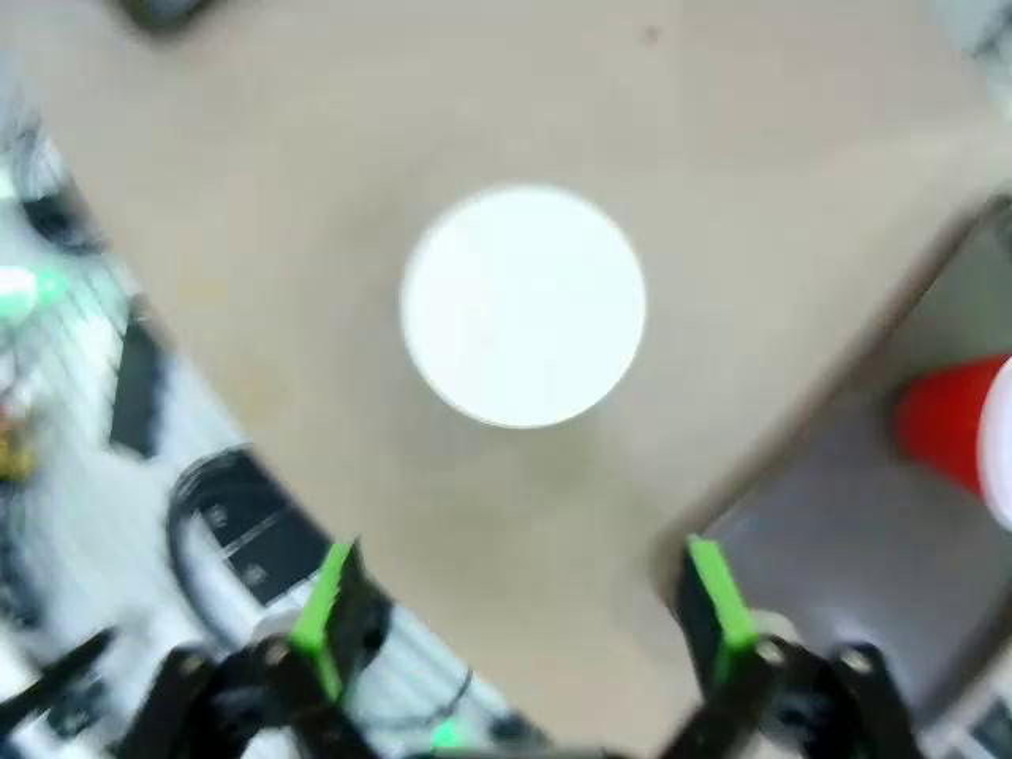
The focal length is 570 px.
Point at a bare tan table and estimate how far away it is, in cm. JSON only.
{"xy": [237, 190], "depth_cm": 31.6}
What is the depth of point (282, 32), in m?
0.309
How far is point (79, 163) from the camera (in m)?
0.320
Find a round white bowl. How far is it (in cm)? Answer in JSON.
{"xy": [524, 305], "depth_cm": 26.8}
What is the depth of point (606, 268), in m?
0.263
